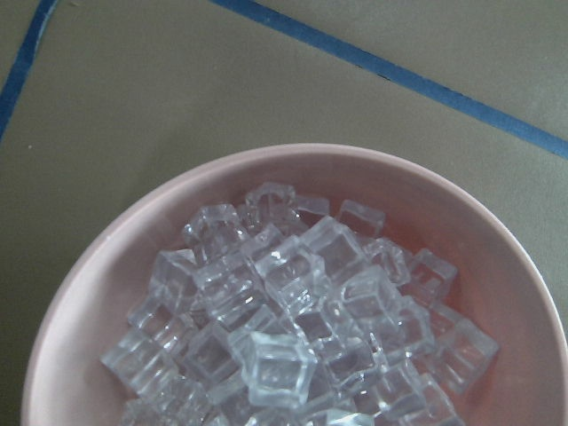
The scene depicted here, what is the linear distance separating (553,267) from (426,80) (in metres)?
0.144

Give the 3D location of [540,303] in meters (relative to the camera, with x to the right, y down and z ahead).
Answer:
(0.098, 0.036, 0.158)

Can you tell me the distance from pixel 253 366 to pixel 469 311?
113mm

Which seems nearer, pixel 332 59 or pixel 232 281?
pixel 232 281

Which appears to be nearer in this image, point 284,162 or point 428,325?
point 284,162

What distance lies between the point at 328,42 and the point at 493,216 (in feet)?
0.480

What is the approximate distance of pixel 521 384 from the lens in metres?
0.178

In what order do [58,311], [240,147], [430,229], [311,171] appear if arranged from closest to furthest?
[58,311]
[311,171]
[430,229]
[240,147]

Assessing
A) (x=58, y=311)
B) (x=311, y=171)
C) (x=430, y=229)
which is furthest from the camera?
(x=430, y=229)

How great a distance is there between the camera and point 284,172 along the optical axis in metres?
0.168

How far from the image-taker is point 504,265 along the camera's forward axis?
6.45 inches

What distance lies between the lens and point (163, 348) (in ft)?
0.626

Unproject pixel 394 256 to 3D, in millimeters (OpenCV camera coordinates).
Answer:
(52, 21, 193)

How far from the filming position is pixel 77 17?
0.230 m

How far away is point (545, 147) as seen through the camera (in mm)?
258

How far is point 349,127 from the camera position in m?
0.246

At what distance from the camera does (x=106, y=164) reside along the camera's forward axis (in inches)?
9.23

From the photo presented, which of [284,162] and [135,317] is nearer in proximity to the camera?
[284,162]

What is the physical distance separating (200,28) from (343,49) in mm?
84

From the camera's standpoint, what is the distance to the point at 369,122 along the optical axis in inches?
9.73

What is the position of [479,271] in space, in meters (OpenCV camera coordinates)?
(0.086, 0.026, 0.182)

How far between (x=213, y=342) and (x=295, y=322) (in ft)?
0.141

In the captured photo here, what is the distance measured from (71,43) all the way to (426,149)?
21.5 centimetres
